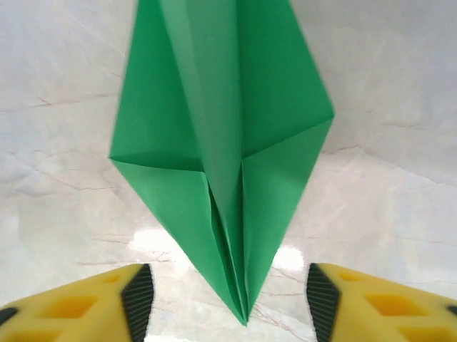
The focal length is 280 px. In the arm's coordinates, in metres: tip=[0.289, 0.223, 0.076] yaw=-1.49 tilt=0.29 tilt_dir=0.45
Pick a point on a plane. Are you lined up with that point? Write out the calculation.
Plane: pixel (215, 136)
Where the gripper would land: (237, 236)
Error right in the image ≈ -0.007 m
Error up in the image ≈ 0.045 m
Image right, in the arm's axes = (cos(yaw), sin(yaw)) = (cos(-1.49), sin(-1.49)) = (0.081, -0.997)
Image up, in the arm's axes = (-sin(yaw), cos(yaw)) = (0.997, 0.081)
Move = error right × image right + error up × image up = -0.007 × (0.081, -0.997) + 0.045 × (0.997, 0.081) = (0.044, 0.011) m
Target = tip + move = (0.289, 0.223) + (0.044, 0.011) = (0.333, 0.234) m
Distance to move = √(0.044² + 0.011²) = 0.045 m
Lined up (within 0.02 m)? 0.045 ≥ 0.02, so no
